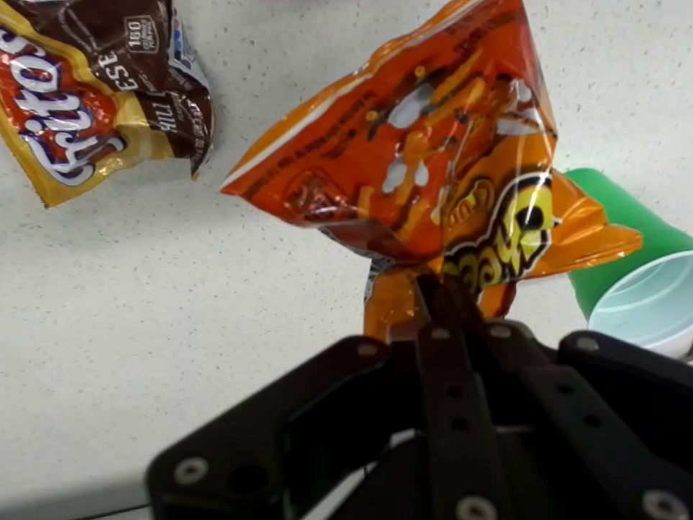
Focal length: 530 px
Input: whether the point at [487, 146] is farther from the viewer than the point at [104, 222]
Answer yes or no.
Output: No.
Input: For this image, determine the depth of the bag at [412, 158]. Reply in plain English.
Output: It's about 158 millimetres away.
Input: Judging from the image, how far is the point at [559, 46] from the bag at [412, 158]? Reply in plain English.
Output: Close to 235 millimetres.
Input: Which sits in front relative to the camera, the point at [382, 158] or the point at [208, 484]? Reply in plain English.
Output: The closer one is the point at [208, 484].
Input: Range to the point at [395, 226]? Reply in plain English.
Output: Approximately 162 millimetres.
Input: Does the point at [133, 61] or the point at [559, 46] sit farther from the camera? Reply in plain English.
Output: My answer is the point at [559, 46].
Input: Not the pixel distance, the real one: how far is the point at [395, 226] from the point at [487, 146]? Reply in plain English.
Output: Straight line: 37 millimetres.
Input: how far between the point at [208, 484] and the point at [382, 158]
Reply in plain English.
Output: I'd say 105 millimetres.
